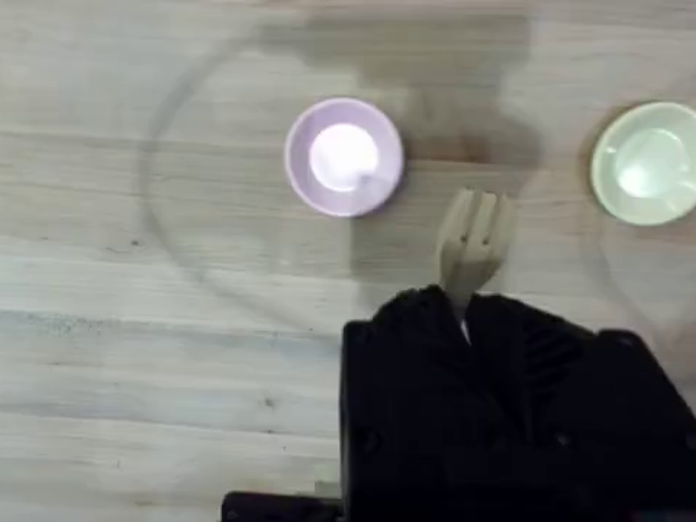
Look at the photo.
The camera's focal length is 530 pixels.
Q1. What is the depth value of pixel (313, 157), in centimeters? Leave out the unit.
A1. 35.9

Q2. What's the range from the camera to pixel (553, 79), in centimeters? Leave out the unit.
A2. 34.8

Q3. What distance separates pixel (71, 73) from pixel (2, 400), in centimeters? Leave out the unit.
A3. 27.0

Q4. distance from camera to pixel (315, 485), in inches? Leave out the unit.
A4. 17.4

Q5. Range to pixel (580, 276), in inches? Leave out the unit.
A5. 15.2

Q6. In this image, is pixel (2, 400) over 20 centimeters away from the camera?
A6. yep

